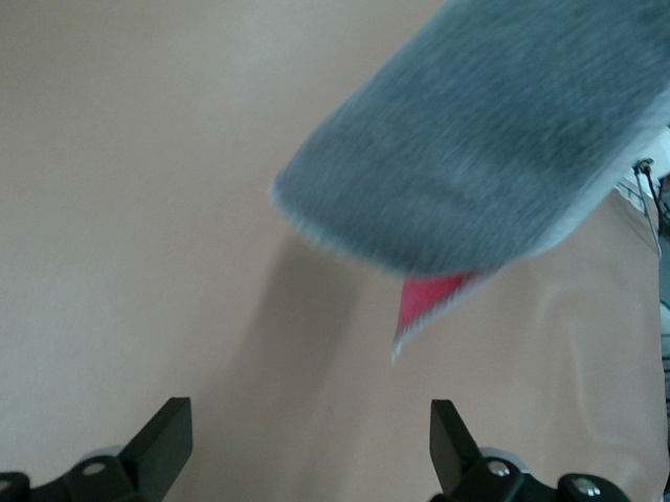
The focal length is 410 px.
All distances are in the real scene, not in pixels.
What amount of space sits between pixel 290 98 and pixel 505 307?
0.388m

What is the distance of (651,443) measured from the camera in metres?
0.608

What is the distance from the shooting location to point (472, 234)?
0.377 feet

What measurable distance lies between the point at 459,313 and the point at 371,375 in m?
0.154

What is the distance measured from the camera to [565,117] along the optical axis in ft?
0.365

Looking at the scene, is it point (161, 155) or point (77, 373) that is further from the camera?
point (161, 155)

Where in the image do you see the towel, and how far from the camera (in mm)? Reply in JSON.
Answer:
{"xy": [470, 156], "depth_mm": 115}

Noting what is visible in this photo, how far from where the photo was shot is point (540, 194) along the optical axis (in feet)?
0.370

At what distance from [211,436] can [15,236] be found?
0.720 ft

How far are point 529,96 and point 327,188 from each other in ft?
0.206

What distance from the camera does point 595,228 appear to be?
727 millimetres

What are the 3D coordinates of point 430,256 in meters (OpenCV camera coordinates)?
(0.027, 0.000, 0.117)

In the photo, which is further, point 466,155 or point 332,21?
point 332,21

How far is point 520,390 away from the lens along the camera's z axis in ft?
1.686

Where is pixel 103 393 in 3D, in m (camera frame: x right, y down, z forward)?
(-0.179, 0.105, 0.305)

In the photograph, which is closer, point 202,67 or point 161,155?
point 161,155

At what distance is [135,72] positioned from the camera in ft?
1.300

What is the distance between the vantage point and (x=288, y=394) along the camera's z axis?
372 mm
